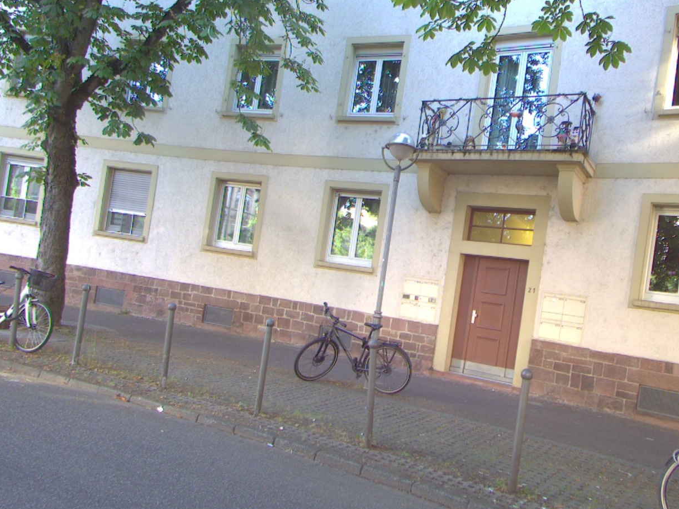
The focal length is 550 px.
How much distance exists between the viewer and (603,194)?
8929 millimetres

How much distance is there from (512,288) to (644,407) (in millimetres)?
2975

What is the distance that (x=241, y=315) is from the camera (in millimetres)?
12566

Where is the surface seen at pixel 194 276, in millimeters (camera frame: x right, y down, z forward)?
(-3305, 502, 13301)

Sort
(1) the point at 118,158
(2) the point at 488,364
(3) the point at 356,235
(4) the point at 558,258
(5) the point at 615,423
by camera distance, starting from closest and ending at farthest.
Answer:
1. (5) the point at 615,423
2. (4) the point at 558,258
3. (2) the point at 488,364
4. (3) the point at 356,235
5. (1) the point at 118,158

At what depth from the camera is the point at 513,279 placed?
989cm

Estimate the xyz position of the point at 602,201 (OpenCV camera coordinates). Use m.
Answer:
(4.43, -0.87, 8.91)

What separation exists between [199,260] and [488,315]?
6.84 meters

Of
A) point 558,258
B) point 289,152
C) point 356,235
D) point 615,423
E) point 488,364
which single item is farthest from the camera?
point 289,152

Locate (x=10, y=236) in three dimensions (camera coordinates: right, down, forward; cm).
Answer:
(-809, -39, 1502)

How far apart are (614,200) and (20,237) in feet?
45.4

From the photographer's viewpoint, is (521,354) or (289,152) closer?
(521,354)

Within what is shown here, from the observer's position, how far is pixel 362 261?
1160 centimetres

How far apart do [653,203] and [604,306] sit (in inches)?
70.0

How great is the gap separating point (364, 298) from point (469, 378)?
272 centimetres

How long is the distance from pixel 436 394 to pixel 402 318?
2.51 metres

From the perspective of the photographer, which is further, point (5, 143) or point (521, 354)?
point (5, 143)

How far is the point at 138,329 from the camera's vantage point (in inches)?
469

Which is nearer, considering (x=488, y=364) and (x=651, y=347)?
(x=651, y=347)

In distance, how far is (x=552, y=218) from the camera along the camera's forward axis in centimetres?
938

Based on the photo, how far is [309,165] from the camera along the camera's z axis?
12289 mm

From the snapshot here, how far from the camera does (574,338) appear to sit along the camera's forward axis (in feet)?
29.1

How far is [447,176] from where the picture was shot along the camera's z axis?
1061 cm
